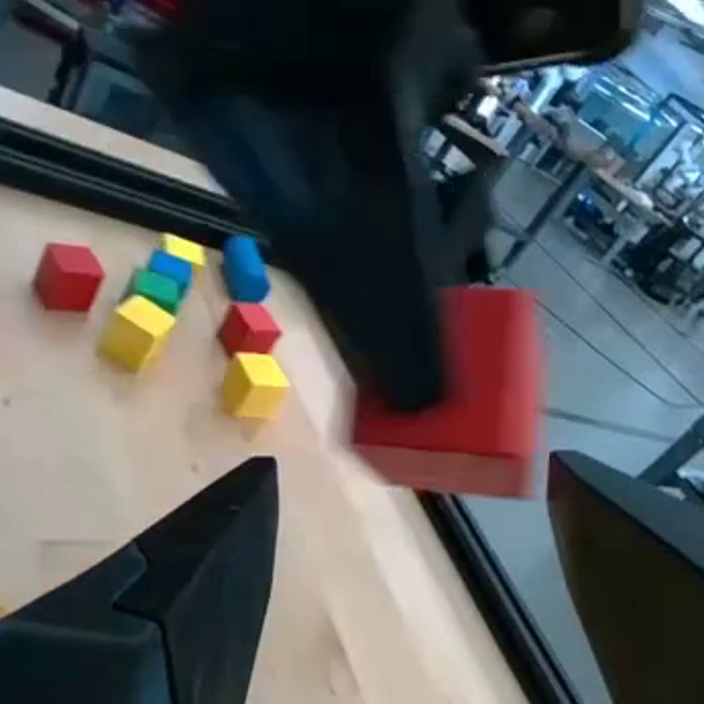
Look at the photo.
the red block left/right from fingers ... Right by 10 millimetres.
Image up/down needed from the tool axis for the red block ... Up.
